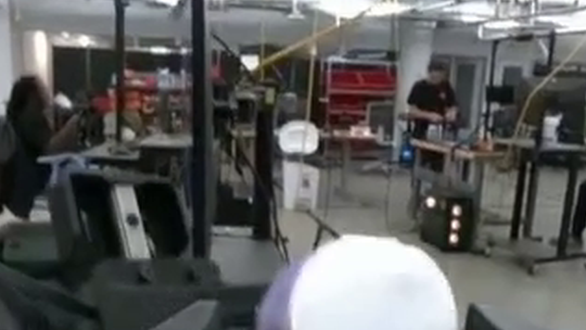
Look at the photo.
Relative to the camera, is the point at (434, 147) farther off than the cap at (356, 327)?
Yes

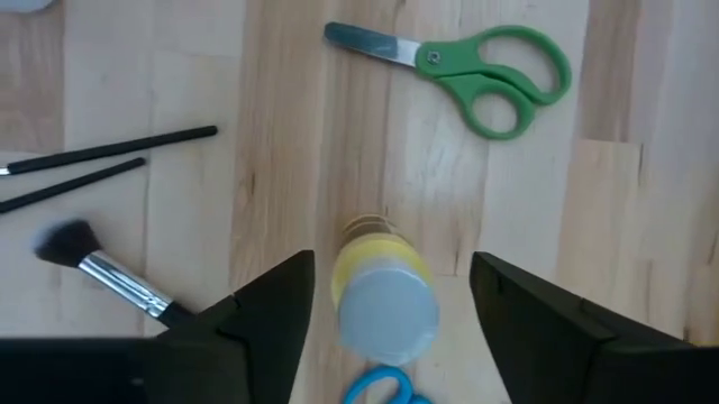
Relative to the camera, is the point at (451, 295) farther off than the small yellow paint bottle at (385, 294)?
Yes

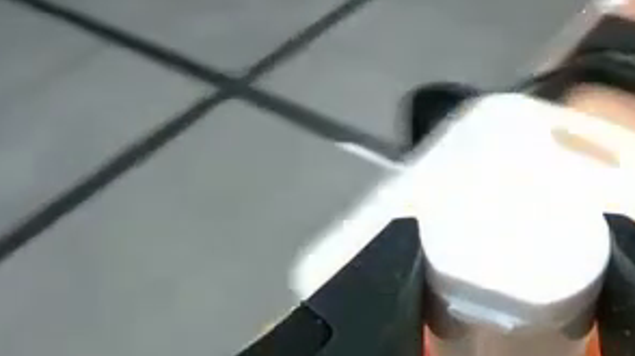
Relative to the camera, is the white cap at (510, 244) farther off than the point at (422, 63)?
No

